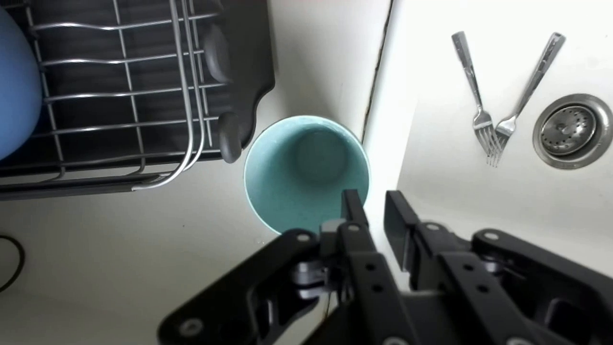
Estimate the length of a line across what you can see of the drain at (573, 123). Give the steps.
Real span ≈ 11.1 cm
Edge pixels: (573, 95), (573, 168)
Apparent span = 168 − 95 = 73 px
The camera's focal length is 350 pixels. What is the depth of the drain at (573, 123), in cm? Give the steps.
Depth = focal length × real span ÷ apparent span = 350 × 11.1 ÷ 73 = 53.2 cm
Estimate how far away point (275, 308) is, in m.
0.110
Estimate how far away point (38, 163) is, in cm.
36.6
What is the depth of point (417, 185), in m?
0.550
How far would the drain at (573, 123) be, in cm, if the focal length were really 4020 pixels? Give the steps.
Depth = focal length × real span ÷ apparent span = 4020 × 11.1 ÷ 73 = 611.3 cm
